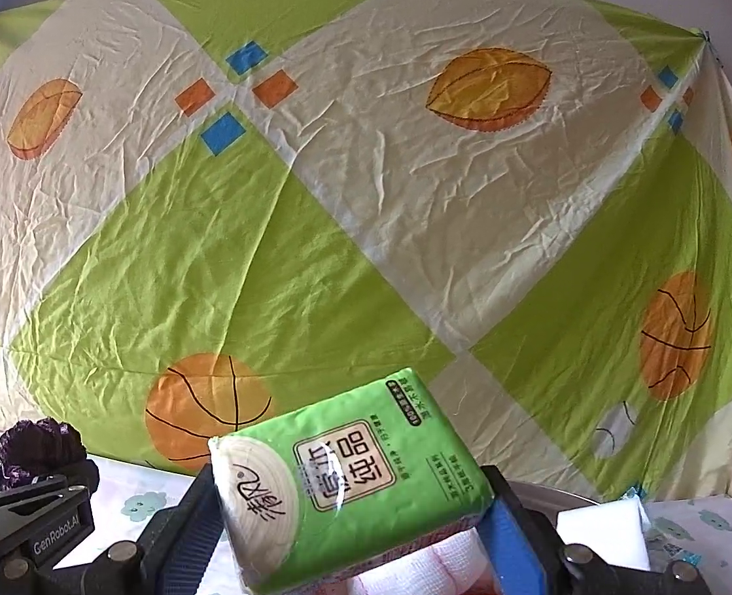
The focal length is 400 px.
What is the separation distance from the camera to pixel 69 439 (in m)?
0.16

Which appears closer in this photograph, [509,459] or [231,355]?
[231,355]

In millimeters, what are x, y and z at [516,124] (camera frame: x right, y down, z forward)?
(161, -191, 385)

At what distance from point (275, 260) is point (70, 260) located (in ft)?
0.82

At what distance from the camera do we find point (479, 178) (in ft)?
1.25

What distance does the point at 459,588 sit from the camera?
0.603 ft

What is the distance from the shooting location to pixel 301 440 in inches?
3.97

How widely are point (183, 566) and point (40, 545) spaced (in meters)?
0.06

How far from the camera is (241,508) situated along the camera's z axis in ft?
0.28

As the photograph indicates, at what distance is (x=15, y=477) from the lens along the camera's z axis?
117mm

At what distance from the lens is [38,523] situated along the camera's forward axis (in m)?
0.08

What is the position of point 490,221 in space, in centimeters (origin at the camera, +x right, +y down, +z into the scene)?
(12.3, -7.8, 38.3)

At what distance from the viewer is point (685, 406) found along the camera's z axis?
38.8 cm

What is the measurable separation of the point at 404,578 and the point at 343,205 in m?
0.31

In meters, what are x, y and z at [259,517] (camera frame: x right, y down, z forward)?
(-0.026, 0.052, 0.084)

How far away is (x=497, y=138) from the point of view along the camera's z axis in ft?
1.26

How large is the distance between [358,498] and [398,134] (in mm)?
363

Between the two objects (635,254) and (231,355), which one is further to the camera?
(635,254)

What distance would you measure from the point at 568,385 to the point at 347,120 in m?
0.37

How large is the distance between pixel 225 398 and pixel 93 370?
0.17 m
